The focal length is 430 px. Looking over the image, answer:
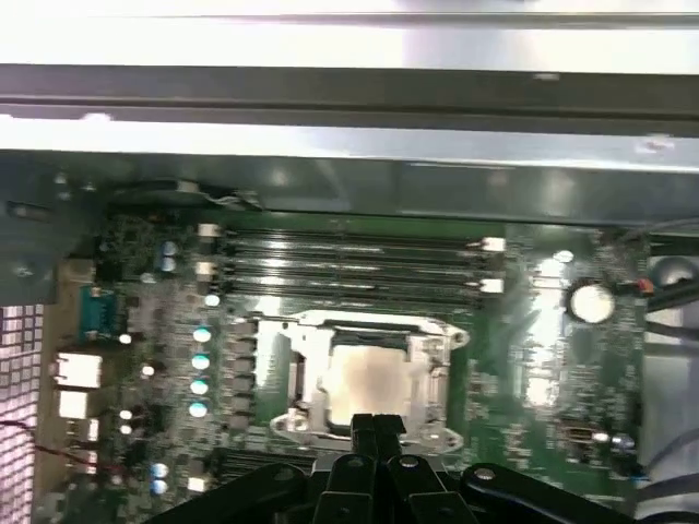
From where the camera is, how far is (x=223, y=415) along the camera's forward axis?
0.806 feet

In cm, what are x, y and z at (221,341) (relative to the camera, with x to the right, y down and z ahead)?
(-7.2, 4.1, 24.6)

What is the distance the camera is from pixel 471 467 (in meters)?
0.109

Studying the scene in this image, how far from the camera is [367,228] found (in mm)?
238

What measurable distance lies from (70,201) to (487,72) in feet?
0.611

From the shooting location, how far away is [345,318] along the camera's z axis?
23.8cm

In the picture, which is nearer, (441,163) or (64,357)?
(441,163)

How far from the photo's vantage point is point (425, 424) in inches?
9.05

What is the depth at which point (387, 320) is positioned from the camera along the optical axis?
235mm

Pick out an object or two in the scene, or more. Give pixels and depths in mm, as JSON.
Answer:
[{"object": "pale square cpu", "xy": [369, 383], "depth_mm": 231}]

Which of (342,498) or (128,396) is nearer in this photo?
(342,498)

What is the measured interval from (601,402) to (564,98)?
199 millimetres

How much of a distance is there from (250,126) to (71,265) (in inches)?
7.40

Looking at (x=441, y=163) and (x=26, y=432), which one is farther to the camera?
(x=26, y=432)

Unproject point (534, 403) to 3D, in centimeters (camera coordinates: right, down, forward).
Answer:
(10.0, 7.2, 23.0)

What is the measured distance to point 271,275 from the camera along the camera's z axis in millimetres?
243

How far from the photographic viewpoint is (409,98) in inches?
3.46

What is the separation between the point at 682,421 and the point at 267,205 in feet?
0.841
